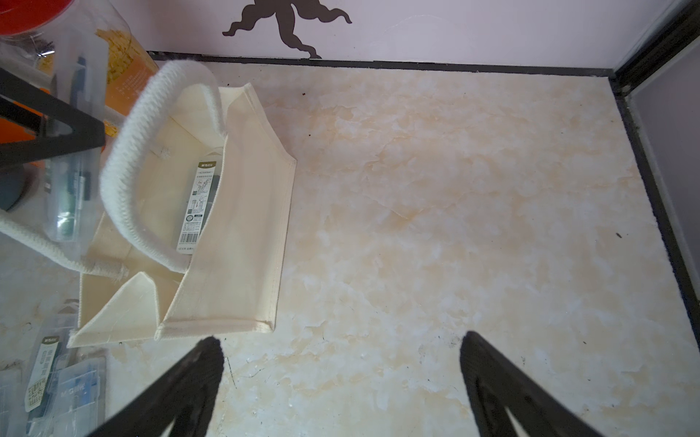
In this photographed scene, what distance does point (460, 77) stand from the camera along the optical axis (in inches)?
17.51

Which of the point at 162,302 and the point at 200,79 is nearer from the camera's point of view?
the point at 200,79

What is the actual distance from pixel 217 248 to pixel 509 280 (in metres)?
0.350

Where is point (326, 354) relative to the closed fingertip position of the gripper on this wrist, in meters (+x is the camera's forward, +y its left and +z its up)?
(0.205, 0.020, -0.112)

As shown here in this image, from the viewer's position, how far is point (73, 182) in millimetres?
180

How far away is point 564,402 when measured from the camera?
0.271m

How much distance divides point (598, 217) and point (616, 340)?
0.486 ft

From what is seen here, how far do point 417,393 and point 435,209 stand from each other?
8.62 inches

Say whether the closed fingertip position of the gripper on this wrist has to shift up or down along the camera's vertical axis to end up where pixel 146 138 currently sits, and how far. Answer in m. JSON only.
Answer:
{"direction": "up", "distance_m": 0.081}

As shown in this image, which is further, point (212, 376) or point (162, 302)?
point (162, 302)

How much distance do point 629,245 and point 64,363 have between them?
2.459 ft

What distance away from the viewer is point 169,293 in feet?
0.649

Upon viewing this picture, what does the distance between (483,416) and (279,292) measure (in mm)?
281

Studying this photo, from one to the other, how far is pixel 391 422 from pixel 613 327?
286mm

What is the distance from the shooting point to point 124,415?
0.061 meters

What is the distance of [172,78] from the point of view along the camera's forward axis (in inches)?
4.69

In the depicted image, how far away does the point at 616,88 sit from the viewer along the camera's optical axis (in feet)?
1.402

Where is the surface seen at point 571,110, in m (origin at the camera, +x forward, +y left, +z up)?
(0.404, -0.378, 0.156)

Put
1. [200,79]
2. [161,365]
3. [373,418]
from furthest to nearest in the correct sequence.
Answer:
[161,365]
[373,418]
[200,79]

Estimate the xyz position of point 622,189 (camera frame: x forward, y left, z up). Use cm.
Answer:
(35.3, -40.4, 3.0)

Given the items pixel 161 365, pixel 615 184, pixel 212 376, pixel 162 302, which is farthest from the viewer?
pixel 615 184

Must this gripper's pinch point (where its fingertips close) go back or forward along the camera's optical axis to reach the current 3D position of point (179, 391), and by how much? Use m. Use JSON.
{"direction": "back", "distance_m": 0.023}

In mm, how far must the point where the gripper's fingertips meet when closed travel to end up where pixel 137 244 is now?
122

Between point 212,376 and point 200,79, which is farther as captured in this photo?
point 200,79

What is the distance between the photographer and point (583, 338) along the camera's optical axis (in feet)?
0.957

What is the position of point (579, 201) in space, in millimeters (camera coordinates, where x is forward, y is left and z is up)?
(350, -339, 14)

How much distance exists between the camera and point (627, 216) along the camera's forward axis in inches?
13.31
